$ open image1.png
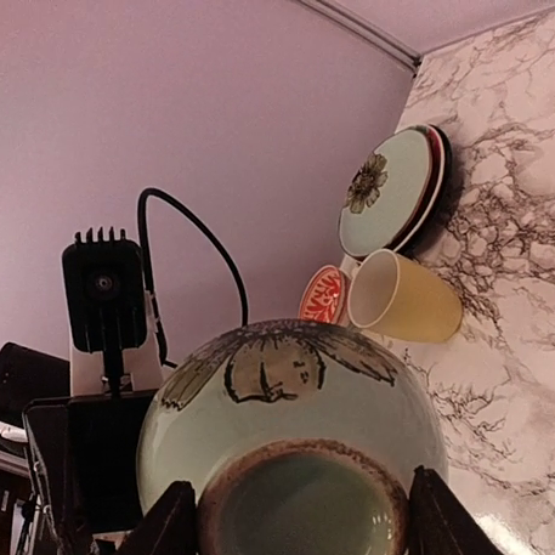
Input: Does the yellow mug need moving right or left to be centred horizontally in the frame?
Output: left
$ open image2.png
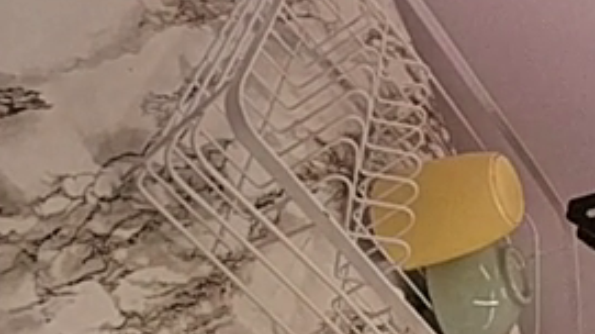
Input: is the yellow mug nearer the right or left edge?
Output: right
